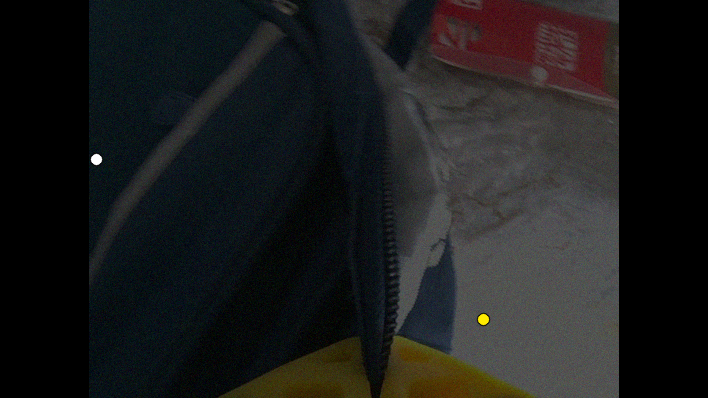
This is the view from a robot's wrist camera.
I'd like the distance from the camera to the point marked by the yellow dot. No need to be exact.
0.26 m
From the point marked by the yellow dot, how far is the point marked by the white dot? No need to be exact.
0.24 m
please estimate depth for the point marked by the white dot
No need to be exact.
0.20 m
